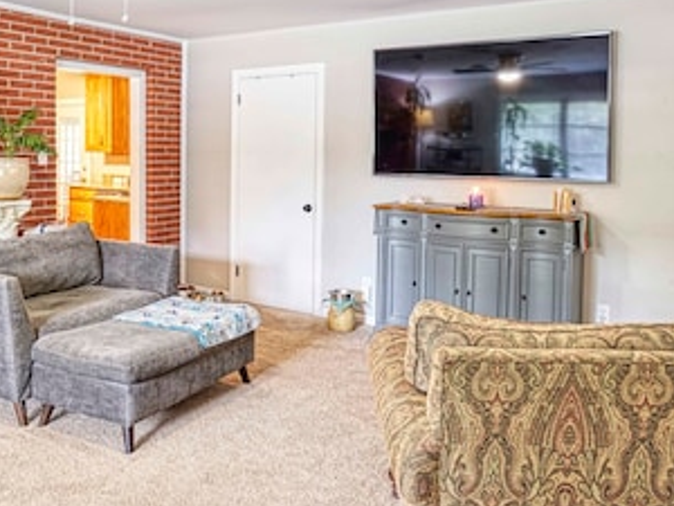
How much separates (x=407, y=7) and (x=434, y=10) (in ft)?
0.66

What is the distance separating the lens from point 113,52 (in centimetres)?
506

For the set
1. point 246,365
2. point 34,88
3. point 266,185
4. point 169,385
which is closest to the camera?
point 169,385

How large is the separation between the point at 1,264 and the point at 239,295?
242 cm

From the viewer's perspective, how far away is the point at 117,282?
4108mm

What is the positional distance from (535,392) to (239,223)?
4267mm

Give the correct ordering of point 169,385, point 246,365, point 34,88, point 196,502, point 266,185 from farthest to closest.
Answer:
point 266,185 > point 34,88 > point 246,365 > point 169,385 > point 196,502

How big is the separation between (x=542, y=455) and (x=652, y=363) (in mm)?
323

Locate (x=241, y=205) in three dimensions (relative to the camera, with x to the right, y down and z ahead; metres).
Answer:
(-0.82, -0.41, 5.60)

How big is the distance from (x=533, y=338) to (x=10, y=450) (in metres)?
2.29

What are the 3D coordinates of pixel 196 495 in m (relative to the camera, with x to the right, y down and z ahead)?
(-0.54, 0.89, 2.62)

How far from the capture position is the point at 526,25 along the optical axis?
169 inches

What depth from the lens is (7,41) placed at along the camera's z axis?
4.29 meters

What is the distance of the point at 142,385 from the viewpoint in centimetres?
295

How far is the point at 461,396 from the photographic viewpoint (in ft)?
5.27

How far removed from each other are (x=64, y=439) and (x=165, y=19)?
3.05 meters

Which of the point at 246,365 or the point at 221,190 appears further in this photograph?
the point at 221,190

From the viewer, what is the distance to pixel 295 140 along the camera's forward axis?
5.26 metres

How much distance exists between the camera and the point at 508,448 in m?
1.65

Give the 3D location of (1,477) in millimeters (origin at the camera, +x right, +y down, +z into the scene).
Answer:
(-1327, 870, 2674)

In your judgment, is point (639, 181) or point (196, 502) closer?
point (196, 502)

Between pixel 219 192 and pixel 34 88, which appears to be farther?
pixel 219 192

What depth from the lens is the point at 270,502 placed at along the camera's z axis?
261 centimetres
